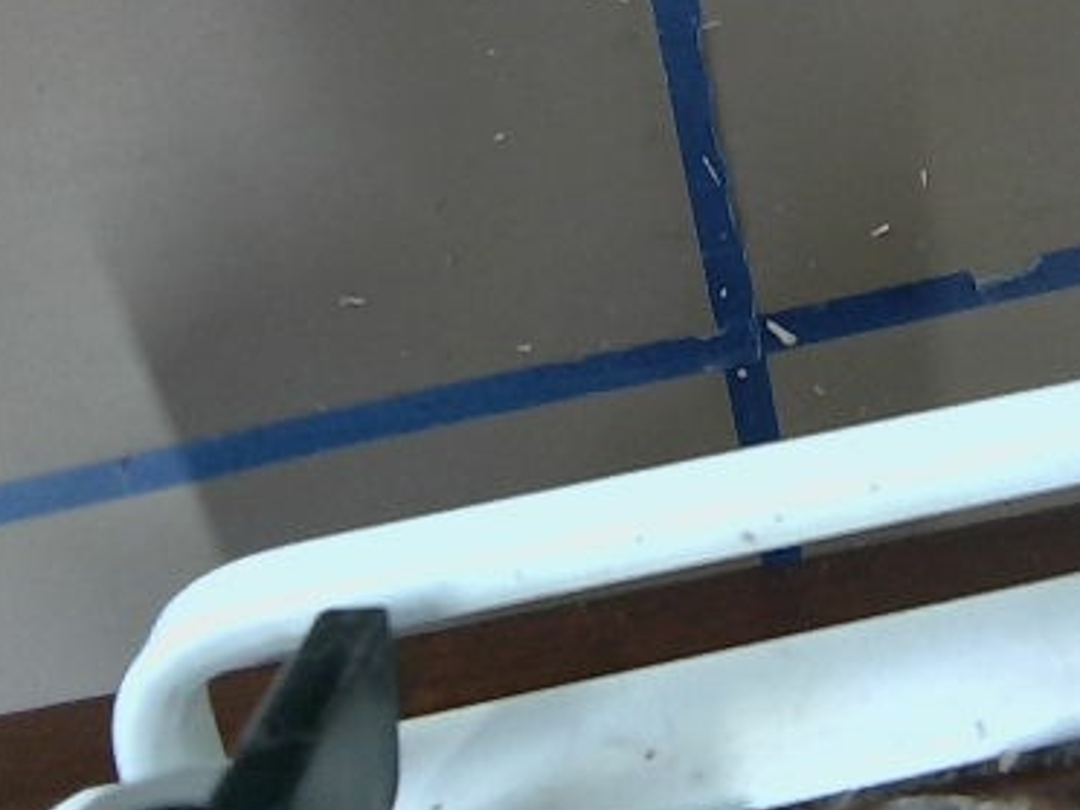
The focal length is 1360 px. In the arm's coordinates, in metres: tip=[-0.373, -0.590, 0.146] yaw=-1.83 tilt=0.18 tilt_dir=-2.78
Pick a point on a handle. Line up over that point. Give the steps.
Handle: at (457, 564)
Where the gripper would land: (700, 235)
Gap right in the image ≈ -0.040 m
Gap up in the image ≈ 0.005 m (as if seen from straight overhead; perspective puts the point's pixel below the landing spot)
Image right, in the arm's axes = (cos(yaw), sin(yaw)) = (cos(-1.83), sin(-1.83)) = (-0.256, -0.967)
Image up, in the arm's axes = (-sin(yaw), cos(yaw)) = (0.967, -0.256)
Move = gap right * image right + gap up * image up = -0.040 * (-0.256, -0.967) + 0.005 * (0.967, -0.256) = (0.015, 0.037) m
Goal = tip + move = (-0.373, -0.590) + (0.015, 0.037) = (-0.358, -0.553) m
Length of the move = sqrt(0.015^2 + 0.037^2) = 0.040 m
Lined up before moving (within 0.02 m)? 0.040 >= 0.02, so no
